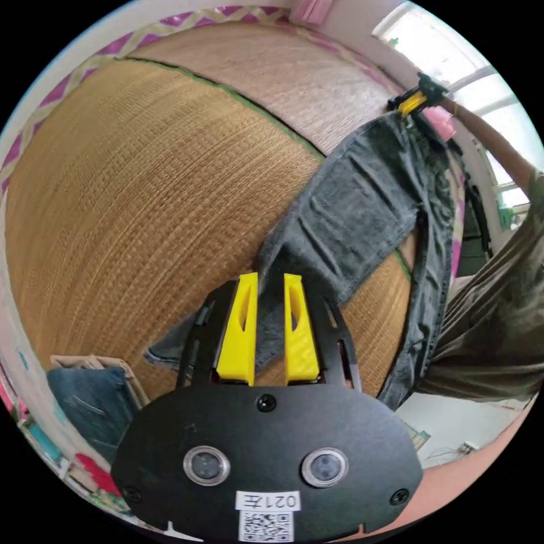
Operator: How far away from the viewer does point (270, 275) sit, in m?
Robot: 0.318 metres
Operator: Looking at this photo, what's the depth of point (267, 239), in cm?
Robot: 31.9 centimetres
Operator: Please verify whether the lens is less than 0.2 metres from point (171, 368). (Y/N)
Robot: N
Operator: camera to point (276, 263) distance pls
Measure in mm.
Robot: 313 millimetres
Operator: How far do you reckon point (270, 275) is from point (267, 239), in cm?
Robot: 7.0 centimetres
